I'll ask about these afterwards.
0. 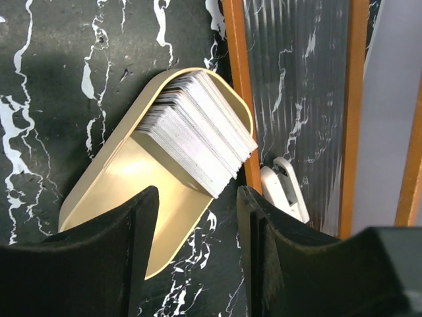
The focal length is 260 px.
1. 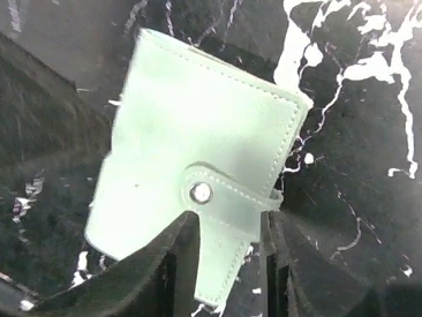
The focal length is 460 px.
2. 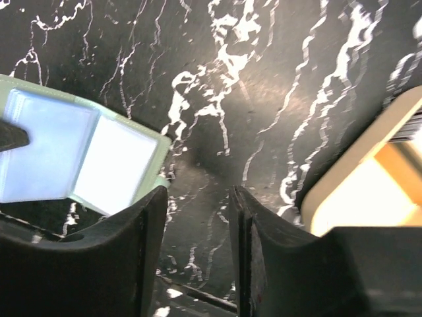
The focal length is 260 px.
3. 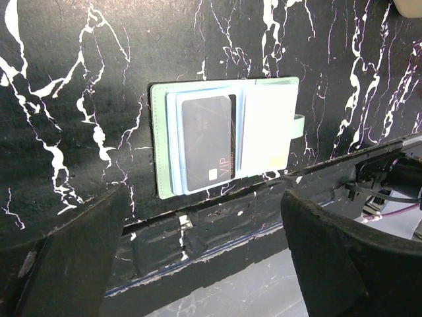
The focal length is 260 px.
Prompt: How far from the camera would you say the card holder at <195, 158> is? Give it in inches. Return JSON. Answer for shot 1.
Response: {"result_in": 7.5}

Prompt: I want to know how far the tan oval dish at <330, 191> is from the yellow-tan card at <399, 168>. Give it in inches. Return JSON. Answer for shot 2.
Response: {"result_in": 2.8}

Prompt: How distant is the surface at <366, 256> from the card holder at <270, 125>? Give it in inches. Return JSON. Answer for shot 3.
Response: {"result_in": 8.0}

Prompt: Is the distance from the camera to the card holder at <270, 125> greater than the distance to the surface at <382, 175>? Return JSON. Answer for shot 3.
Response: {"result": false}

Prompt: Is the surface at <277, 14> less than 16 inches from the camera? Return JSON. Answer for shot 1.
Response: {"result": true}

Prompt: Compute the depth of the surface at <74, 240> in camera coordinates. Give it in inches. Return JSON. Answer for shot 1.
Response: {"result_in": 9.9}

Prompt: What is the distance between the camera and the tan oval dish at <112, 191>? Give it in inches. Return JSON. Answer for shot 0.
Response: {"result_in": 9.1}

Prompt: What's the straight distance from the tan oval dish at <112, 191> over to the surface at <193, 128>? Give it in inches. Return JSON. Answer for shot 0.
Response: {"result_in": 3.9}

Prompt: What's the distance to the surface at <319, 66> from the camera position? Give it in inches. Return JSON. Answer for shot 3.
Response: {"result_in": 11.2}

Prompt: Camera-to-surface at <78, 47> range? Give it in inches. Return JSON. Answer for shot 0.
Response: {"result_in": 7.5}

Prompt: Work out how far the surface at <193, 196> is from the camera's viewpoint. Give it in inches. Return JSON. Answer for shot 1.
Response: {"result_in": 7.6}

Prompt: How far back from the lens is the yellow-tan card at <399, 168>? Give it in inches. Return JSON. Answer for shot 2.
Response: {"result_in": 9.2}

